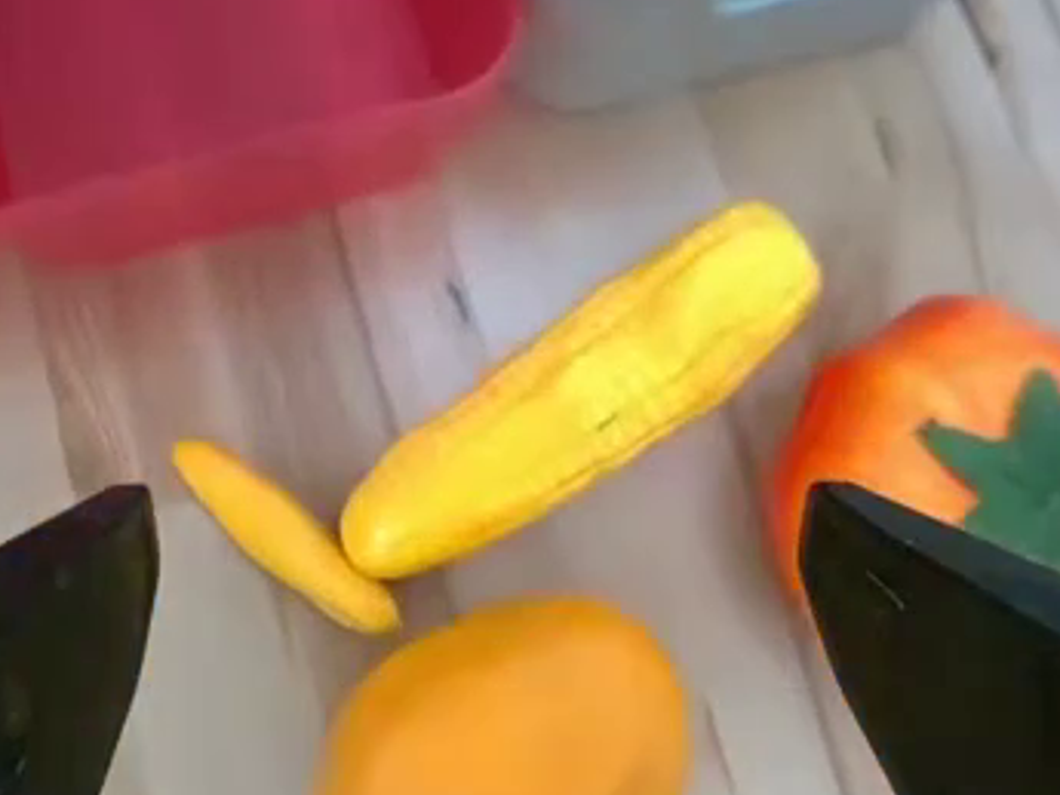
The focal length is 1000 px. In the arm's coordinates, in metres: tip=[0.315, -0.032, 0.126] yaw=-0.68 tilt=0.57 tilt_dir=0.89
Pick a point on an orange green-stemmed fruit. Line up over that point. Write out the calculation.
Orange green-stemmed fruit: pixel (990, 446)
Spot straight below the gripper: (435, 553)
Offset right in the picture ≈ 0.102 m
Offset up in the picture ≈ 0.019 m
Picture right, in the arm's axes = (cos(yaw), sin(yaw)) = (cos(-0.68), sin(-0.68)) = (0.778, -0.629)
Picture up, in the arm's axes = (-sin(yaw), cos(yaw)) = (0.629, 0.778)
Move = offset right × picture right + offset up × picture up = 0.102 × (0.778, -0.629) + 0.019 × (0.629, 0.778) = (0.091, -0.049) m
New position = tip + move = (0.315, -0.032) + (0.091, -0.049) = (0.406, -0.081) m
Length of the move = √(0.091² + (-0.049)²) = 0.103 m
Lined up to begin with (within 0.02 m)? 0.103 ≥ 0.02, so no
